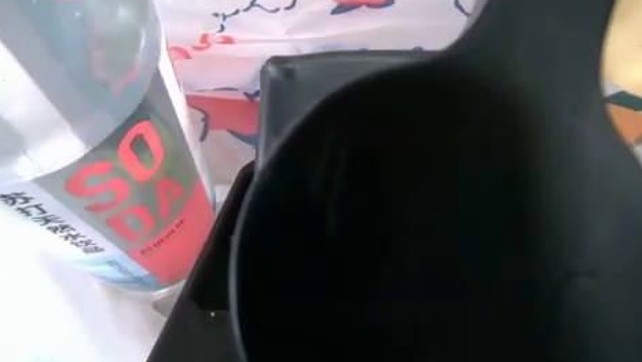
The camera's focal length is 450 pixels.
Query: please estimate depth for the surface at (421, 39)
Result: 8.9 in
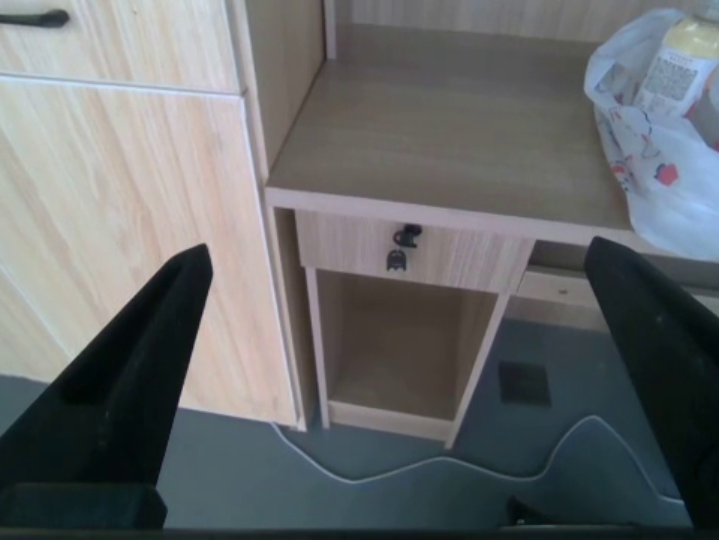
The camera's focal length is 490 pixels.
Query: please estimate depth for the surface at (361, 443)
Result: 37.6 in
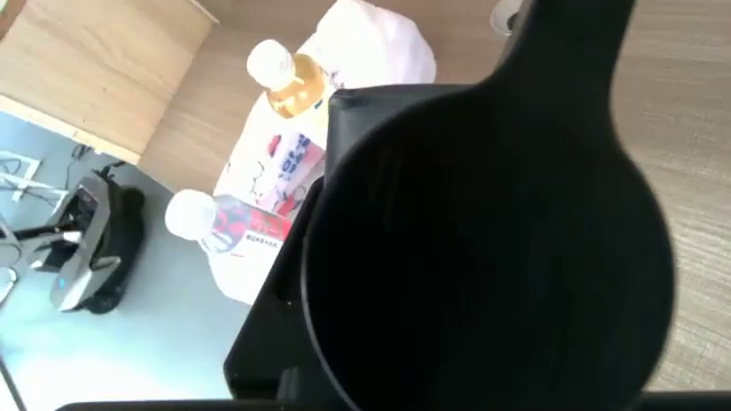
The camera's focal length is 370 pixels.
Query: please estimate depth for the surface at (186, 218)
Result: 12.0 in
